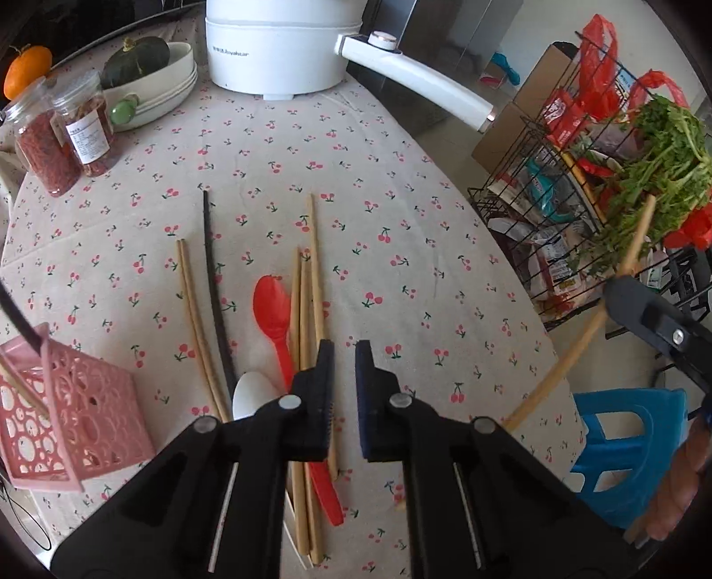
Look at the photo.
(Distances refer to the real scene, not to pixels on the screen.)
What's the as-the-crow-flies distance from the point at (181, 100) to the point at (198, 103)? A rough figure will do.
Approx. 3cm.
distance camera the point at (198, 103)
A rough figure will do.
Approx. 28cm.
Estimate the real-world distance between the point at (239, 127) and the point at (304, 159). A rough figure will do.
Approx. 10cm.
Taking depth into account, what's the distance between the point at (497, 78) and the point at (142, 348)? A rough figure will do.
Approx. 259cm.
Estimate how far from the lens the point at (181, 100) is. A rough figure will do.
Approx. 26cm.
